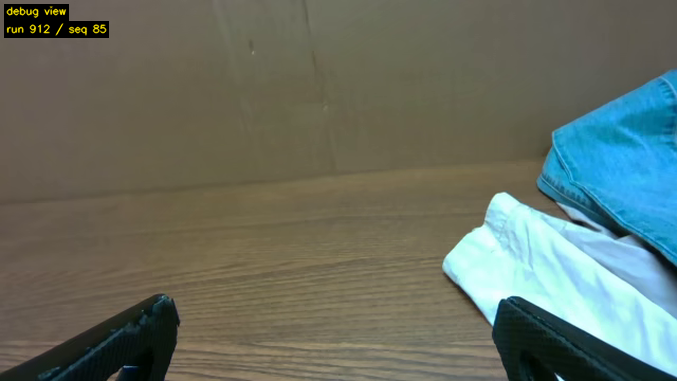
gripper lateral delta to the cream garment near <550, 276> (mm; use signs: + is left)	-188
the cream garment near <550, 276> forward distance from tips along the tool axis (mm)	170
